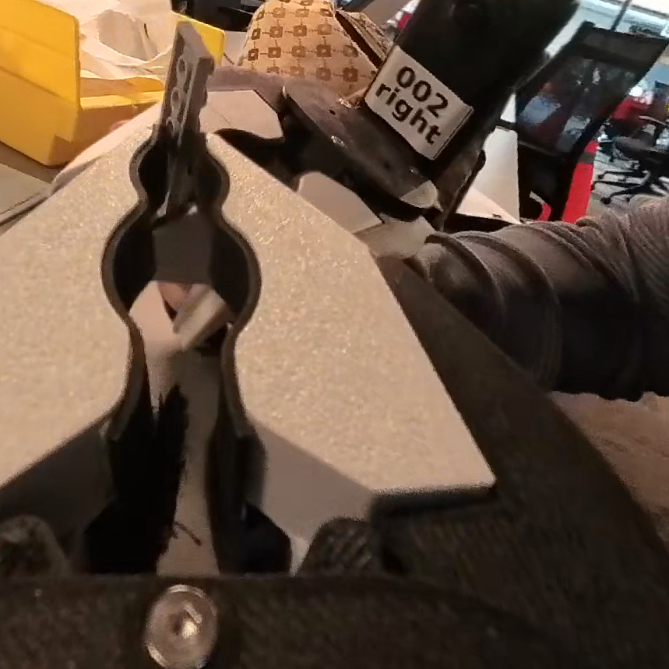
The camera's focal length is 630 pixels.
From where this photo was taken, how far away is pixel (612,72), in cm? 204.1 cm
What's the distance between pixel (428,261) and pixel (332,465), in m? 0.280 m
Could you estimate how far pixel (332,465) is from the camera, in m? 0.072 m
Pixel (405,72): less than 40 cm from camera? Yes
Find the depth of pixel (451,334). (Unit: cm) 9.0 cm
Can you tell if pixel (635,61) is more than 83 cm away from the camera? Yes
